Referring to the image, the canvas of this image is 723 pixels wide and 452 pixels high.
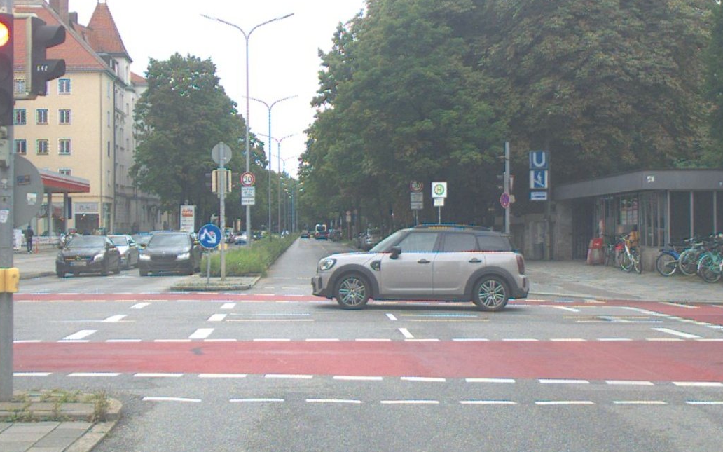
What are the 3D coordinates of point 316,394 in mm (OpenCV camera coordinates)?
(-420, 1497, 10538)

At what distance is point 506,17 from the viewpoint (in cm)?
4933

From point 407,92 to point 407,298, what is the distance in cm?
2509

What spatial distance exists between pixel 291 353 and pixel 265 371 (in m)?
1.82

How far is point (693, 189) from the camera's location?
35.4 m

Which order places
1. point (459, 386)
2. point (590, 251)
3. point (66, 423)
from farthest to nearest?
point (590, 251) > point (459, 386) > point (66, 423)

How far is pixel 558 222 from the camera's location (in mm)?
47490

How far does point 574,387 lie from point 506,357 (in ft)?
8.75

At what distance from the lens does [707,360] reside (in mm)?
13703

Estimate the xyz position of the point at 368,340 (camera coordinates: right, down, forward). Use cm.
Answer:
(9, 152, 1579)

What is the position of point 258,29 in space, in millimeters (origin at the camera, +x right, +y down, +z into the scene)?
(-4551, -8256, 49797)

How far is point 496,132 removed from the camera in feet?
152

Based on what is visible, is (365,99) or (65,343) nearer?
(65,343)

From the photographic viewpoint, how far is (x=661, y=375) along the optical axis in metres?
12.2

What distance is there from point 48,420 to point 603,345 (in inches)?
339

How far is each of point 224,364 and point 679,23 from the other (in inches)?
1521

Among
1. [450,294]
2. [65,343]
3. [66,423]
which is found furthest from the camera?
[450,294]

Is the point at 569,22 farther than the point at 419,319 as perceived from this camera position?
Yes

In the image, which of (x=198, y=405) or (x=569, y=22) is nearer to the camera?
(x=198, y=405)

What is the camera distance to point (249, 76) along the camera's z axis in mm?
49949

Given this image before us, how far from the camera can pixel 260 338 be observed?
52.4 ft

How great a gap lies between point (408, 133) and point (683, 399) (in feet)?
119

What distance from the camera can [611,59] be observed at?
147 ft
